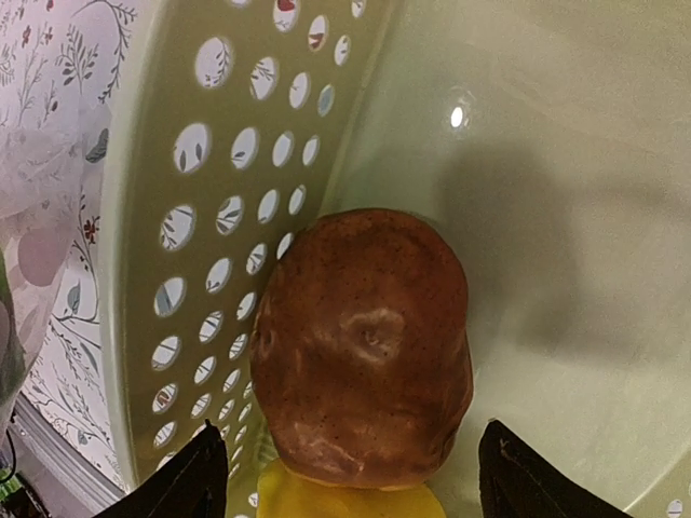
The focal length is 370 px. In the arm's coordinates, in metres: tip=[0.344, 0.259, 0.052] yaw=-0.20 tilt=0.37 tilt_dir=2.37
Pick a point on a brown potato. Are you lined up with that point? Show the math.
Brown potato: pixel (361, 355)
Going straight down, the gripper lands at: (351, 444)
Error right in the picture ≈ 0.005 m
Error up in the picture ≈ 0.035 m
Picture right, in the arm's axes = (cos(yaw), sin(yaw)) = (cos(-0.20), sin(-0.20)) = (0.980, -0.199)
Picture up, in the arm's axes = (-sin(yaw), cos(yaw)) = (0.199, 0.980)
Move = error right * picture right + error up * picture up = 0.005 * (0.980, -0.199) + 0.035 * (0.199, 0.980) = (0.012, 0.033) m
New position = tip + move = (0.344, 0.259) + (0.012, 0.033) = (0.356, 0.292) m
Length of the move = sqrt(0.012^2 + 0.033^2) = 0.035 m
Lined up (within 0.02 m)? 0.035 >= 0.02, so no
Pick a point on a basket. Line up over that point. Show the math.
Basket: pixel (270, 113)
Going straight down, the gripper lands at: (351, 444)
Error right in the picture ≈ -0.014 m
Error up in the picture ≈ 0.086 m
Picture right, in the arm's axes = (cos(yaw), sin(yaw)) = (cos(-0.20), sin(-0.20)) = (0.980, -0.199)
Picture up, in the arm's axes = (-sin(yaw), cos(yaw)) = (0.199, 0.980)
Move = error right * picture right + error up * picture up = -0.014 * (0.980, -0.199) + 0.086 * (0.199, 0.980) = (0.003, 0.087) m
New position = tip + move = (0.344, 0.259) + (0.003, 0.087) = (0.347, 0.346) m
Length of the move = sqrt(0.003^2 + 0.087^2) = 0.087 m
Lined up to begin with (within 0.02 m)? 0.087 >= 0.02, so no
